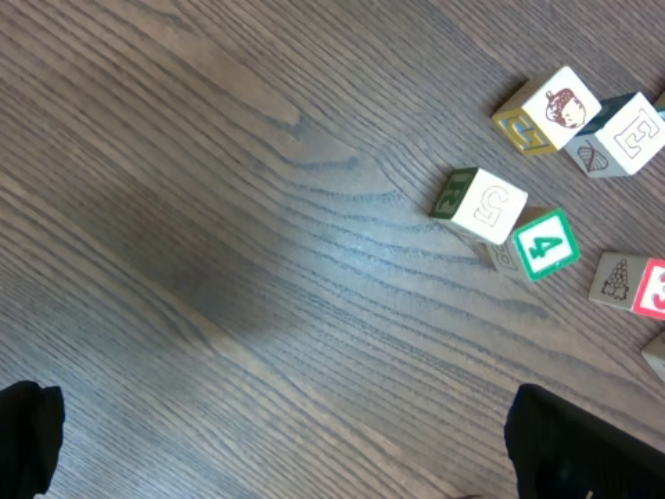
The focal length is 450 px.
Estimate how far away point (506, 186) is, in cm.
22.4
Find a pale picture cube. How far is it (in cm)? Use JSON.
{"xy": [480, 205], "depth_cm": 22.5}
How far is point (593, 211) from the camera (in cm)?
26.0
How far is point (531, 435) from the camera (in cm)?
8.2
